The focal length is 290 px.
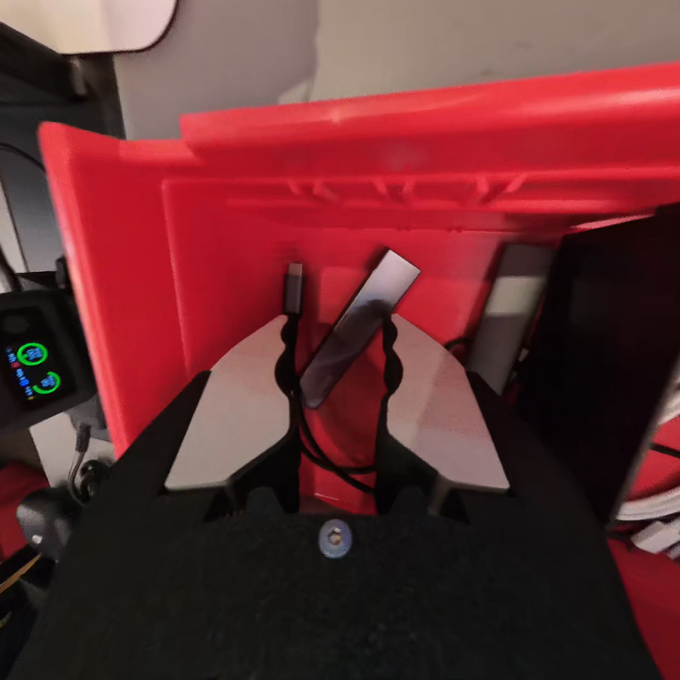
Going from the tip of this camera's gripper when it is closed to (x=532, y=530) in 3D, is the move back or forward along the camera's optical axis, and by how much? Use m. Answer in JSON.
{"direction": "back", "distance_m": 0.089}

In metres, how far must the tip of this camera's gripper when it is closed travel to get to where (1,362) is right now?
0.180

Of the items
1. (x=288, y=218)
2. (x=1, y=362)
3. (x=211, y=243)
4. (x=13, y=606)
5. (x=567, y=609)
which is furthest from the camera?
(x=13, y=606)

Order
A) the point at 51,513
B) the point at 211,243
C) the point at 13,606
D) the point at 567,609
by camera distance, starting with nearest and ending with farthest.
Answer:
the point at 567,609, the point at 211,243, the point at 51,513, the point at 13,606

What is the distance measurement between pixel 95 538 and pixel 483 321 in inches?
5.75

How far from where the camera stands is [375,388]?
0.566ft

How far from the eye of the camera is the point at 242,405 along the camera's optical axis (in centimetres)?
8.0

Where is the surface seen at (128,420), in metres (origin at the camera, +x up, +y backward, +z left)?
(-0.024, -0.087, 0.064)

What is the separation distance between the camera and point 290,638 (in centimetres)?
3.9

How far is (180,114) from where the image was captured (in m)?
0.155

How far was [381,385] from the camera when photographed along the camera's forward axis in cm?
17.1

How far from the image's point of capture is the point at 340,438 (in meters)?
0.189

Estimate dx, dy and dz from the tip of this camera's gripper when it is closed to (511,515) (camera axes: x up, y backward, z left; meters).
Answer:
(-0.044, 0.087, -0.035)

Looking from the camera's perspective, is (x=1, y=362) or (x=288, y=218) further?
(x=1, y=362)

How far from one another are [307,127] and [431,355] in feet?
0.246

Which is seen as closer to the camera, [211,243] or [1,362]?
[211,243]

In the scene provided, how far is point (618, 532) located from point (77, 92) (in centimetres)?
39.5

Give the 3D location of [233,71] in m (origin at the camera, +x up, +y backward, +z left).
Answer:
(0.134, -0.143, 0.053)

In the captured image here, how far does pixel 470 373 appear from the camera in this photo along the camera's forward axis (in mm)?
91

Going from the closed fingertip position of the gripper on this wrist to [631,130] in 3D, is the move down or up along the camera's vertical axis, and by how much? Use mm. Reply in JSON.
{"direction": "up", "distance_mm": 21}

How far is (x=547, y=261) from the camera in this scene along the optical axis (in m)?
0.119

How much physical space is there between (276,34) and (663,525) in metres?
0.303

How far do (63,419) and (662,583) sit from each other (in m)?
0.453

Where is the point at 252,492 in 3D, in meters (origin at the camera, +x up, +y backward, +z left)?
(-0.031, -0.059, 0.018)

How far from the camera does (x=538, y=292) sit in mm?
123

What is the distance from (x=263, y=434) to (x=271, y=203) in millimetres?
78
